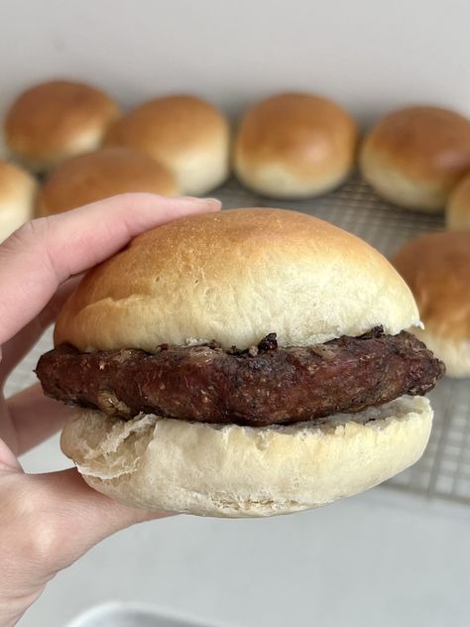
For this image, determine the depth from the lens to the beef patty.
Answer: About 10.8in.
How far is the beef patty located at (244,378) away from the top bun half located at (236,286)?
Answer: ~1.0in
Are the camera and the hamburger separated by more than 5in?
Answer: yep
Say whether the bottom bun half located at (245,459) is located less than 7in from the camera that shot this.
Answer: nope
